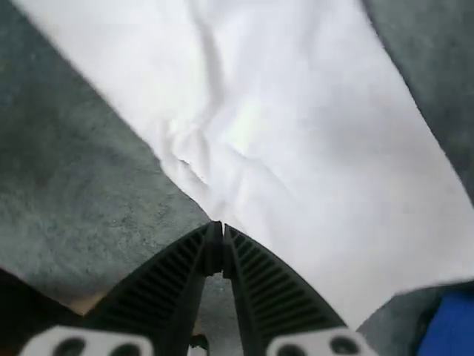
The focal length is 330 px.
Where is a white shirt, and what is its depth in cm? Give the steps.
Pixel: (311, 148)
Endpoints: (184, 192), (371, 25)
Apparent size = sqrt((371 - 184)^2 + (192 - 25)^2) = 251 px
Physical size ≈ 15.0 cm
Distance = focal length * physical size / apparent size = 330 * 15.0 / 251 = 19.7 cm
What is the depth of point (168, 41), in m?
0.18
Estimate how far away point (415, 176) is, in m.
0.22
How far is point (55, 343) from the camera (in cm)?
7.0
